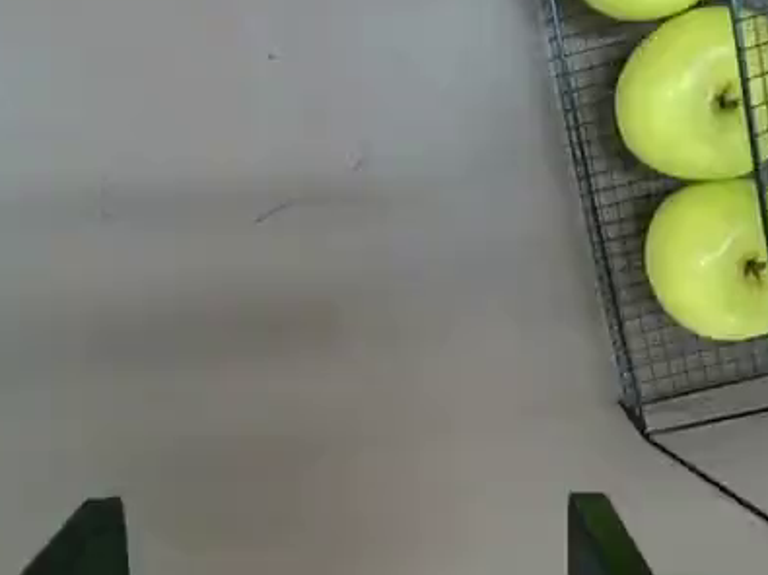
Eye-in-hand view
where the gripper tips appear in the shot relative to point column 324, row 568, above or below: above
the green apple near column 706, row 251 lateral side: right
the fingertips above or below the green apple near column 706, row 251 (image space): below
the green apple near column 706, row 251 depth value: 18 inches
